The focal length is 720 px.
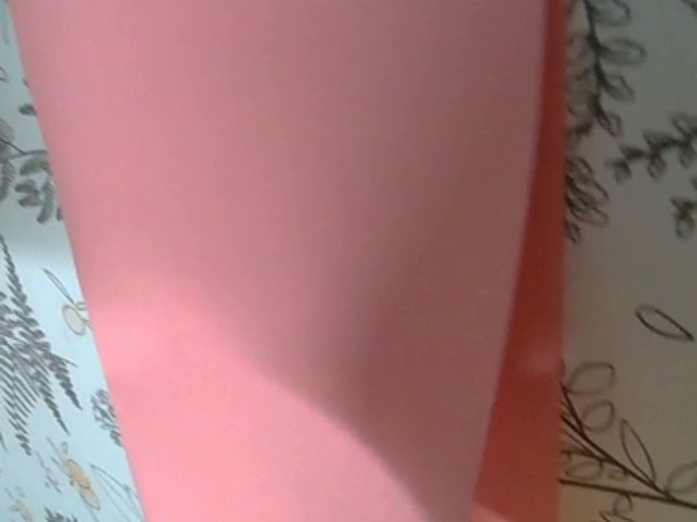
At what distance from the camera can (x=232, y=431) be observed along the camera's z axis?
136 millimetres

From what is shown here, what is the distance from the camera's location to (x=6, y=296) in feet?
0.614

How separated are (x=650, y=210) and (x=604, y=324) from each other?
0.047 feet

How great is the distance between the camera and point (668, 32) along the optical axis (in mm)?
65

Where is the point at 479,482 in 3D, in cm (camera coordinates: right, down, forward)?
(1.8, 3.1, 10.0)

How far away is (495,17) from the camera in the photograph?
0.242 feet

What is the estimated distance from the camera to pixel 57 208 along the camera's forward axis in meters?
0.148

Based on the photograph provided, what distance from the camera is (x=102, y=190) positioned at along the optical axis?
0.133m

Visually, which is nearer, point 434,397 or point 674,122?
point 674,122

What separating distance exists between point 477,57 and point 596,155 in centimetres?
1.6

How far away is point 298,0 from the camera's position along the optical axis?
0.287 feet

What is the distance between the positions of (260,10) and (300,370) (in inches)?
2.15

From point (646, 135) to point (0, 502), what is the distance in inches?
11.72

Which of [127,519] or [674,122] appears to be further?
[127,519]

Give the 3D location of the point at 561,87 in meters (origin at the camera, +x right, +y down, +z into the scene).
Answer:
(0.021, -0.017, 0.072)

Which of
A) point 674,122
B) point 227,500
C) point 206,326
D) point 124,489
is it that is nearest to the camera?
point 674,122

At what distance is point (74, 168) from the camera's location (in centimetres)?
13.6

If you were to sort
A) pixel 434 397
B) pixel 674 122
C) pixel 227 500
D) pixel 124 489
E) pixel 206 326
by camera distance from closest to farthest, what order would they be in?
pixel 674 122, pixel 434 397, pixel 206 326, pixel 227 500, pixel 124 489

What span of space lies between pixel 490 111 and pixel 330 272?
0.113 ft

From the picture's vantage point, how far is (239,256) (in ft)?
0.374

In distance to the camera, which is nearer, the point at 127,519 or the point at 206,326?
the point at 206,326

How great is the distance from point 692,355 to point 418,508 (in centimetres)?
5.1

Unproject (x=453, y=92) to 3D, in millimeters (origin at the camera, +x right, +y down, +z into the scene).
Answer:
(11, -18, 80)
